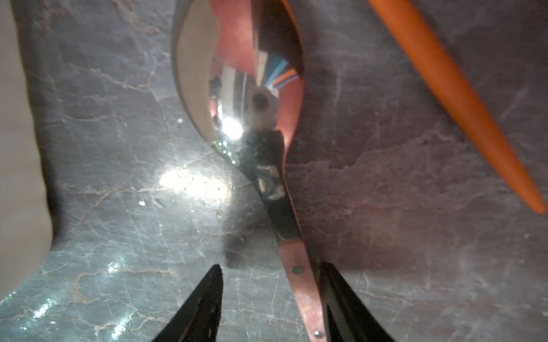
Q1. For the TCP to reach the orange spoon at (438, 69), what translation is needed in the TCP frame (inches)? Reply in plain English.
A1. The three-part move needed to put the fingertips on the orange spoon is 2.2 inches right, 3.4 inches up and 0.3 inches forward.

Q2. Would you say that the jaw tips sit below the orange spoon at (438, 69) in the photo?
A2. Yes.

